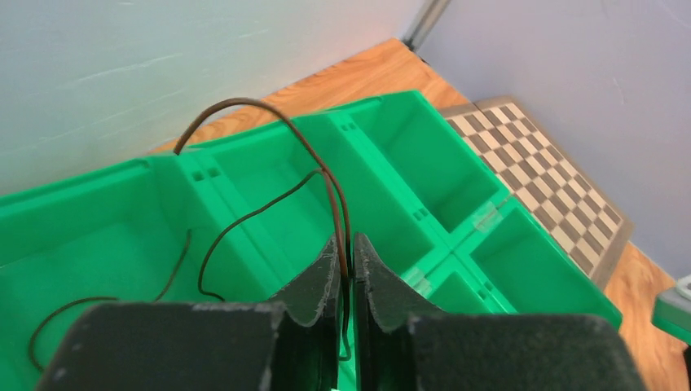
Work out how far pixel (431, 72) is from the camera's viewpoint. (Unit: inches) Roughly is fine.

Somewhere near 23 in.

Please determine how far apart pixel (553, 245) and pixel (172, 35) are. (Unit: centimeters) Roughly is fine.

It's about 34 cm.

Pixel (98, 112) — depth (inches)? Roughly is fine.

Approximately 8 in.

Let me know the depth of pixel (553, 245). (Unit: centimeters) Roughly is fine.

32 cm, roughly.

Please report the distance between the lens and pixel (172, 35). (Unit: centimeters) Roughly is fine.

Around 22 cm.

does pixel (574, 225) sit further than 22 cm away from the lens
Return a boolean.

true

